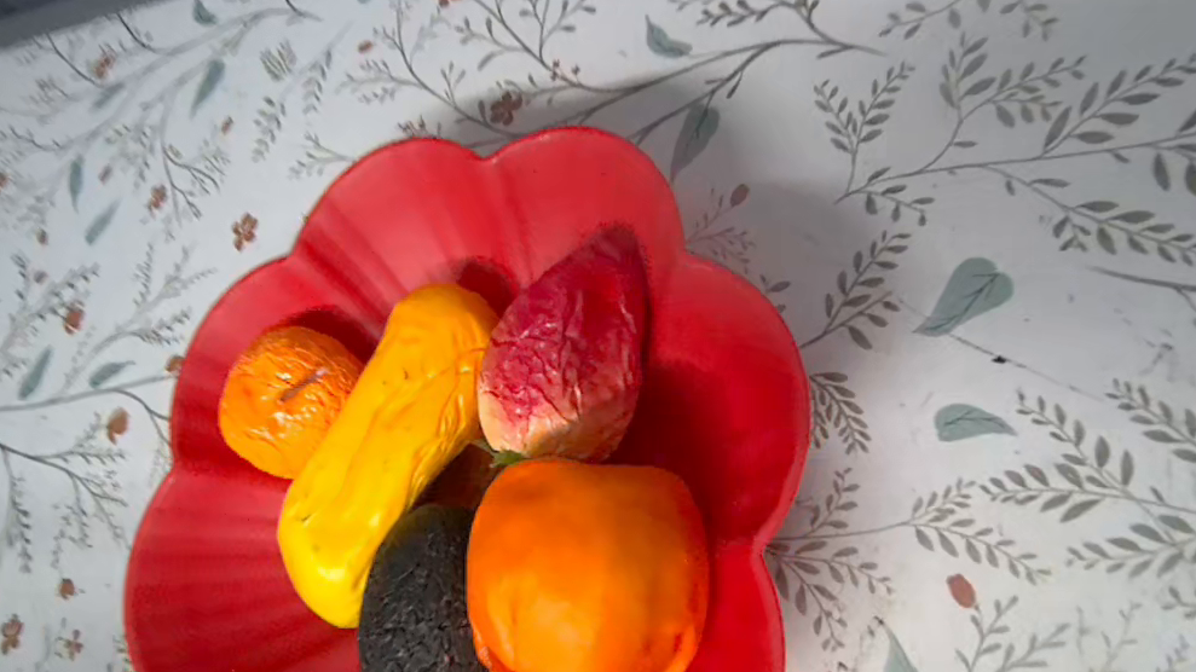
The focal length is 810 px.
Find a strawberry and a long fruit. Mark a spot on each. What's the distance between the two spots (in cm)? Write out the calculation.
Strawberry: pixel (568, 355), depth: about 25.3 cm
Long fruit: pixel (387, 458), depth: about 27.6 cm
Gap in the image plane: about 7.1 cm
Depth gap = 27.6 - 25.3 = 2.3 cm
Straight-line distance = sqrt(gap in the image plane^2 + depth gap^2) = sqrt(7.1^2 + 2.3^2) = 7.5 cm
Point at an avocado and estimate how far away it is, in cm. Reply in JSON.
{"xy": [429, 664], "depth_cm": 24.6}
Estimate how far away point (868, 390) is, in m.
0.27
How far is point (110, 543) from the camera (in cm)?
37.1
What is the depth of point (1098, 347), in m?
0.25
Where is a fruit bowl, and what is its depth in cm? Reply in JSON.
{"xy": [726, 398], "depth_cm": 25.4}
